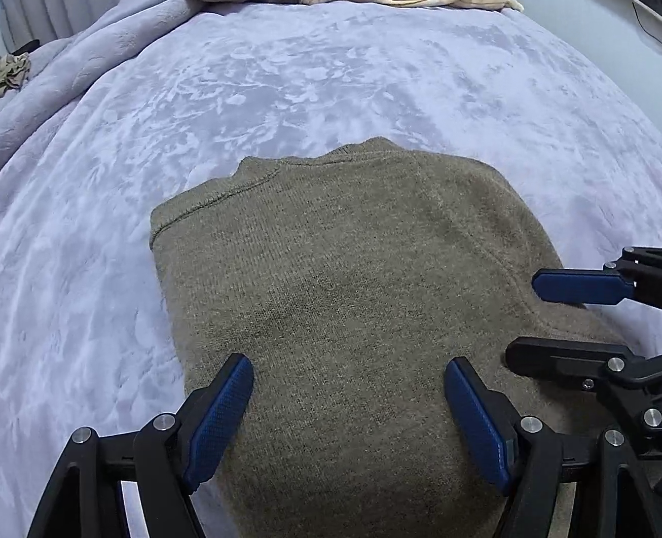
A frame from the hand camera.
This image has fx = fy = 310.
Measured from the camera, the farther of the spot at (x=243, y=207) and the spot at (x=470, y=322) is the spot at (x=243, y=207).
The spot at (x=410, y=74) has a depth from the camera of 29.5 cm.
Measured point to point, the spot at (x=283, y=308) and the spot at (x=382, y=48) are 36.4 cm apart.
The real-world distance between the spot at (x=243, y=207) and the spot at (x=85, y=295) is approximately 12.9 cm.
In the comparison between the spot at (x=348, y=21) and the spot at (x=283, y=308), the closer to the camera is the spot at (x=283, y=308).
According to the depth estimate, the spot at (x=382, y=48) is 32.1 cm from the camera.
